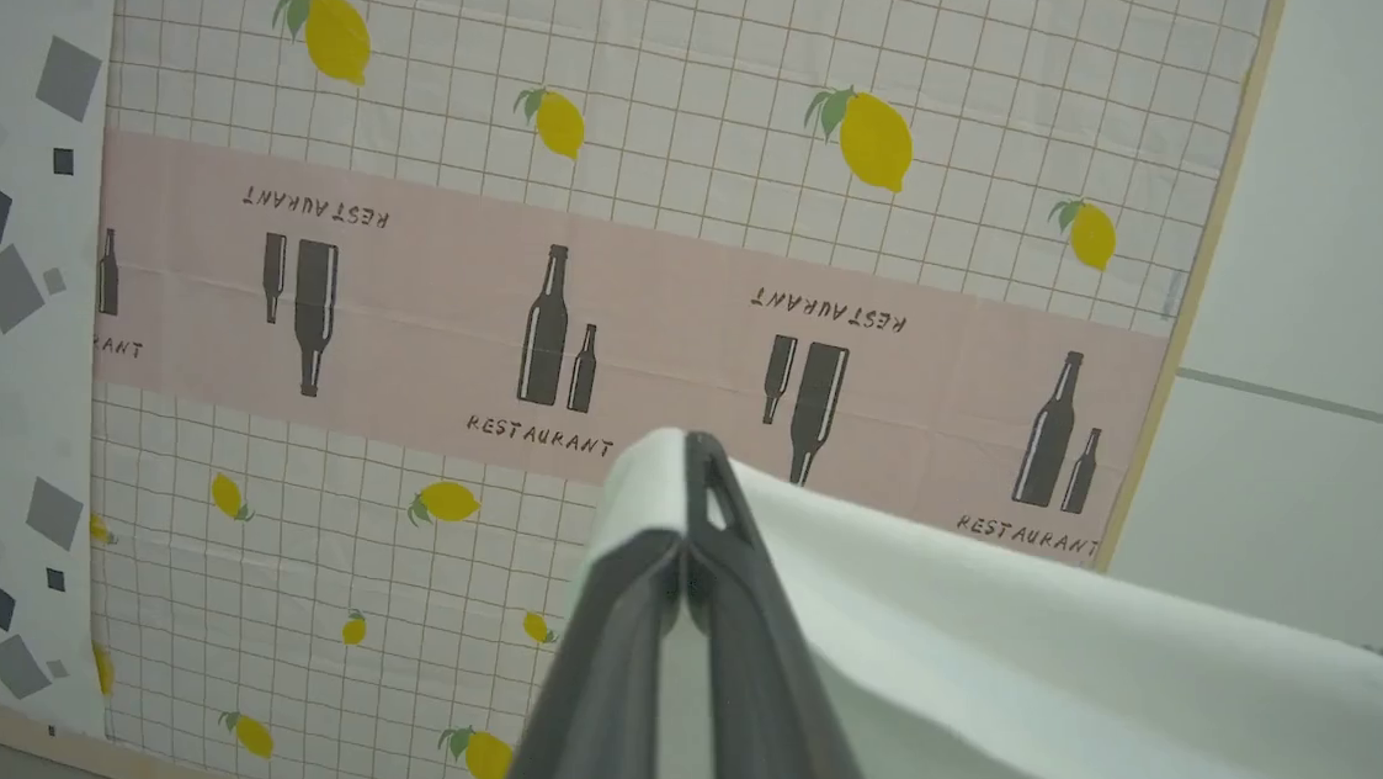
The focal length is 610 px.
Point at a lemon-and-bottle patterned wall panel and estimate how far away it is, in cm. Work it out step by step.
Position in the image: (613, 298)
Edge pixels: (96, 409), (1143, 409)
Size in the image = 1143 - 96 = 1047 px
Physical size ≈ 127.3 cm
Distance = focal length × physical size / size in the image = 610 × 127.3 / 1047 = 74.2 cm
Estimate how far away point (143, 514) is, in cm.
76.7
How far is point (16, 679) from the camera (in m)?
0.826
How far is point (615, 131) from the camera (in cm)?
65.6
